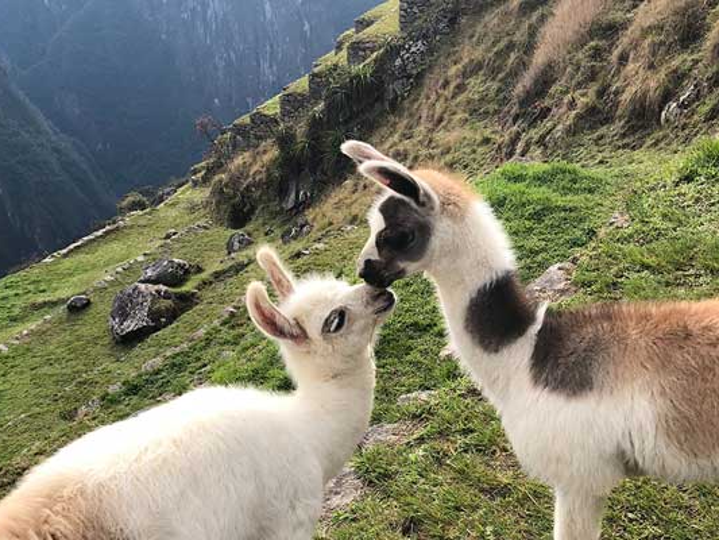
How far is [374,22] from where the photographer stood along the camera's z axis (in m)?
45.0

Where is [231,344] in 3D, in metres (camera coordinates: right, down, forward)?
(-2.39, 1.40, 11.25)

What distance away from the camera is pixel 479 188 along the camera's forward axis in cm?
970

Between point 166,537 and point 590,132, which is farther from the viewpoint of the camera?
point 590,132

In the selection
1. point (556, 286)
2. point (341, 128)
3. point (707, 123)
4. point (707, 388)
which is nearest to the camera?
point (707, 388)

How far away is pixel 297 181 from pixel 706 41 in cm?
1859

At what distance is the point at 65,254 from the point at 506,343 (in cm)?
3220

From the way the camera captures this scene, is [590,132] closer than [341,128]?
Yes

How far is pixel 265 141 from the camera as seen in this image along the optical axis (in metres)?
36.6

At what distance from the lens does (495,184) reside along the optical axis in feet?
31.2

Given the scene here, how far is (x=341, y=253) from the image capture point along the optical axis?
12363mm

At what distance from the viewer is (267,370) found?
294 inches

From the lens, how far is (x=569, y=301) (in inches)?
219

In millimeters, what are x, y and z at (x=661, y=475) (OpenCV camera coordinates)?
(1321, 900, 2672)

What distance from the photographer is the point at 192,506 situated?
8.70ft

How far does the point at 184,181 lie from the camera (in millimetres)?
68255

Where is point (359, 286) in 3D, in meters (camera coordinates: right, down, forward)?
(0.00, 0.10, 3.50)

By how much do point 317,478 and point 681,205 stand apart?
5.63 meters

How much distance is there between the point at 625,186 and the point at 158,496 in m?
8.04

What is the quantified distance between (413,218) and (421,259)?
234mm

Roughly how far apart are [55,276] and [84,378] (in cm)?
1584

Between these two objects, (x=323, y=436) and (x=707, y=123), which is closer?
(x=323, y=436)

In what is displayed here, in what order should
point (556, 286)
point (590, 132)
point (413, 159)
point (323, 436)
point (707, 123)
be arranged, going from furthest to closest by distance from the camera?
point (413, 159) > point (590, 132) > point (707, 123) > point (556, 286) > point (323, 436)
